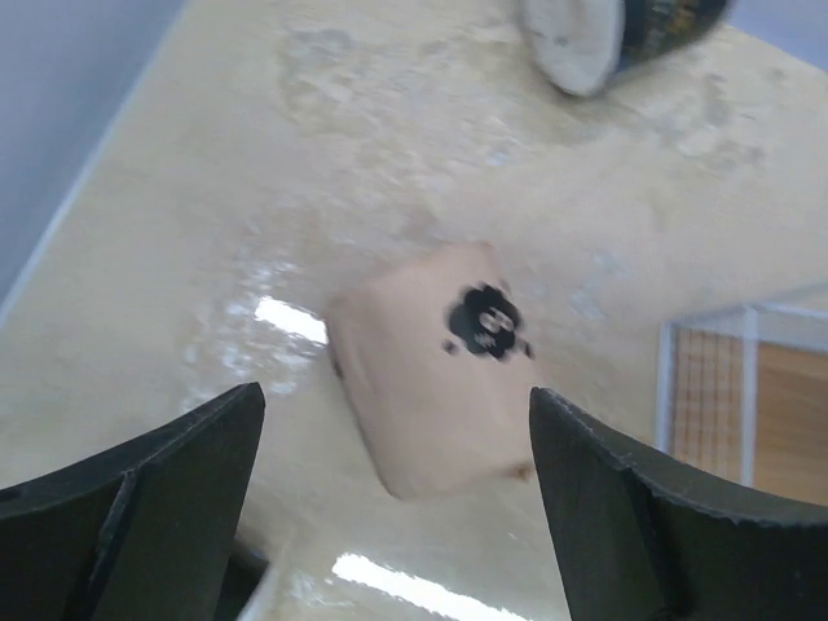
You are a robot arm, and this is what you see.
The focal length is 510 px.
object width the beige roll near (432,349): 96 mm
